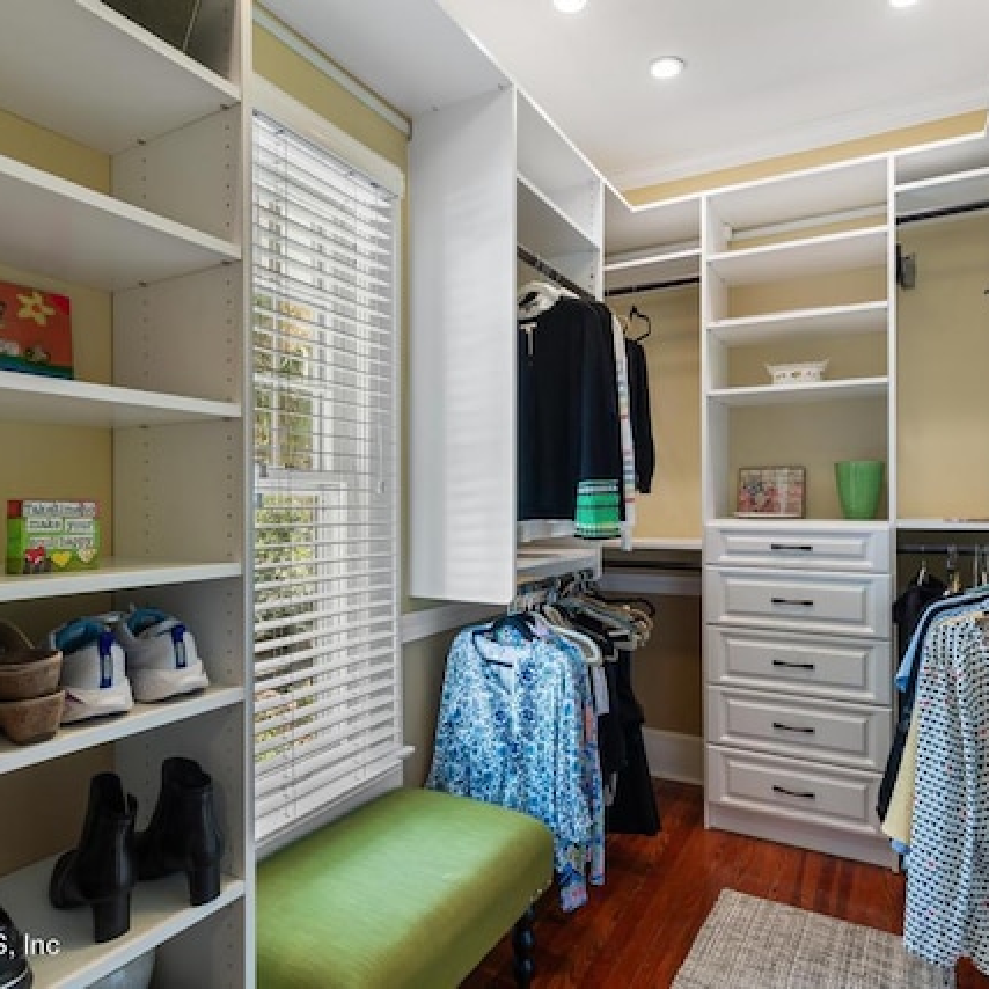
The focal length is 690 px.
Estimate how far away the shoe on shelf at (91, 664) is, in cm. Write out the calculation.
Endpoints: (79, 617), (98, 718)
Physical size ≈ 15.9 cm
Size in the image = √((98 - 79)² + (718 - 617)²) = 103 px
Distance = focal length × physical size / size in the image = 690 × 15.9 / 103 = 106.5 cm
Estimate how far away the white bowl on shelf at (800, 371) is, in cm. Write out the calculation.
Endpoints: (767, 372), (827, 367)
Physical size ≈ 24.0 cm
Size in the image = √((827 - 767)² + (372 - 367)²) = 60 px
Distance = focal length × physical size / size in the image = 690 × 24.0 / 60 = 276.0 cm
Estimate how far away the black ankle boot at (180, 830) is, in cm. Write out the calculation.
Endpoints: (200, 765), (190, 904)
Physical size ≈ 23.3 cm
Size in the image = √((200 - 190)² + (904 - 765)²) = 139 px
Distance = focal length × physical size / size in the image = 690 × 23.3 / 139 = 115.7 cm
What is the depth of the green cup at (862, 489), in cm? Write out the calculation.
Endpoints: (859, 460), (859, 520)
Physical size ≈ 23.8 cm
Size in the image = 520 - 460 = 60 px
Distance = focal length × physical size / size in the image = 690 × 23.8 / 60 = 273.7 cm
